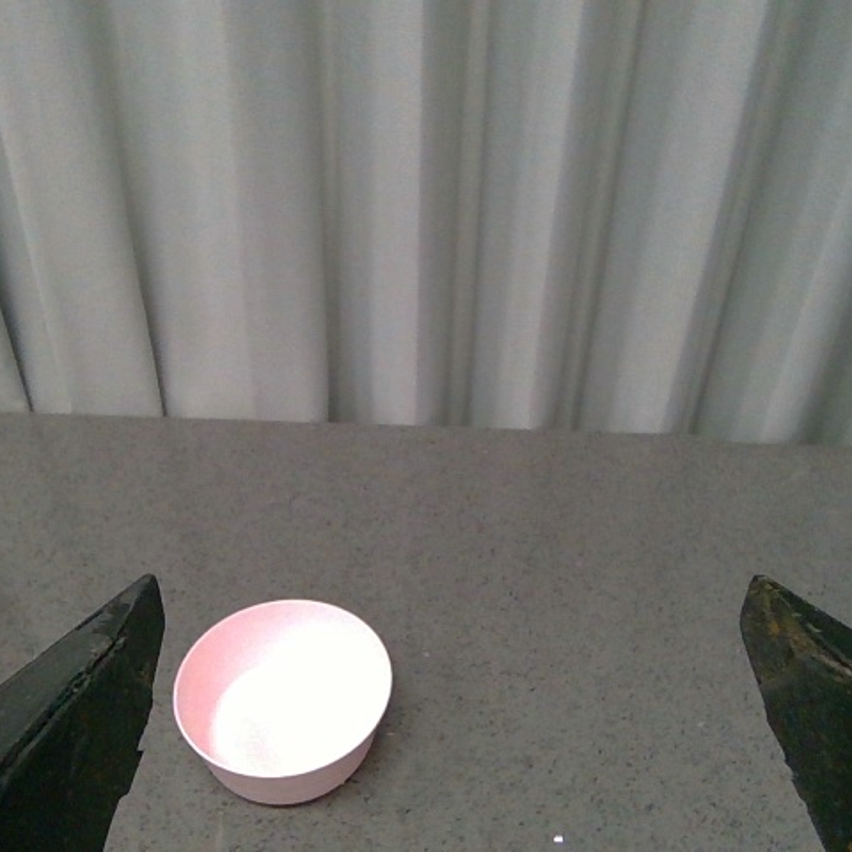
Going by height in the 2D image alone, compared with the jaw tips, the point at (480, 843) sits lower.
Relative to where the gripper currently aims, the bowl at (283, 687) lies 7.1 cm to the left and 29.7 cm down.
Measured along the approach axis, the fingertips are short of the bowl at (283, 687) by 23.4 cm.
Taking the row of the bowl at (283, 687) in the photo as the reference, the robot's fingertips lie above it.
